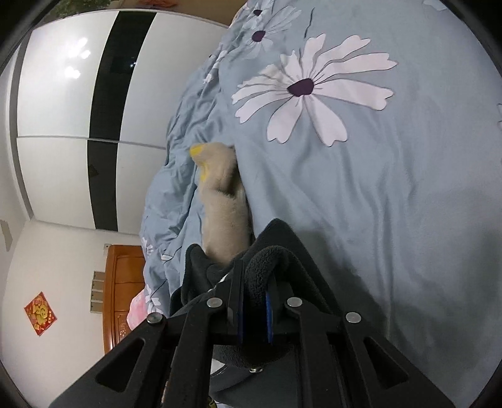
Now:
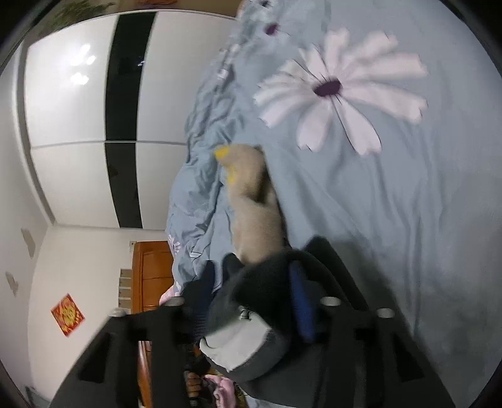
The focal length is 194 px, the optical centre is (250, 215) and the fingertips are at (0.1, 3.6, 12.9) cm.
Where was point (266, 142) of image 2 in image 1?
[238, 137]
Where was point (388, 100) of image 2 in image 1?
[356, 94]
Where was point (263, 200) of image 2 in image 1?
[231, 194]
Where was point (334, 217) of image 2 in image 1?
[300, 207]
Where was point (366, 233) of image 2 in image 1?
[332, 220]
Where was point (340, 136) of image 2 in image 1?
[308, 128]
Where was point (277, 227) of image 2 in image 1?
[243, 219]
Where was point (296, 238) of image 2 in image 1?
[260, 228]
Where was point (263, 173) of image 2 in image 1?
[233, 169]
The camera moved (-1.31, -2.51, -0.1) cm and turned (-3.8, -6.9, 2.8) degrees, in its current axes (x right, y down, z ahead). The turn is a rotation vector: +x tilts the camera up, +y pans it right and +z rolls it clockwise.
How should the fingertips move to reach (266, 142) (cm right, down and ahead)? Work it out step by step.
Match in image 1: (238, 137)
Lens distortion: small
Corrected for the turn = (238, 137) rotated by (3.8, 6.9, -2.8) degrees = (257, 122)
Parallax in y = 122 - 142 = -20 px
Pixels from centre = 122 - 215 = -93 px
Depth = (focal length * move down - pixels from centre * move ahead) / parallax = (194 * (-2.51) - (-93) * (-0.1)) / (-20) = (-486.94 - 9.3) / (-20) = -496.24 / (-20) = 24.8 cm
Right of the camera: about 2.2 cm
Down from the camera: about -9.9 cm
From the fingertips = (right, down, depth) - fingertips = (2.2, -9.9, 24.8) - (0.1, 3.6, 12.9) = (2.1, -13.5, 11.9) cm
Between the fingers? no
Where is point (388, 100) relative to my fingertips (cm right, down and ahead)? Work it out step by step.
Match in image 1: (356, 94)
Lens distortion: too large to triangulate
Depth: about 11.1 cm
Right of the camera: about 11.9 cm
Down from the camera: about -9.8 cm
From the fingertips = (right, down, depth) - fingertips = (11.9, -9.8, 11.1) - (0.1, 3.6, 12.9) = (11.8, -13.4, -1.8) cm
Between the fingers? no
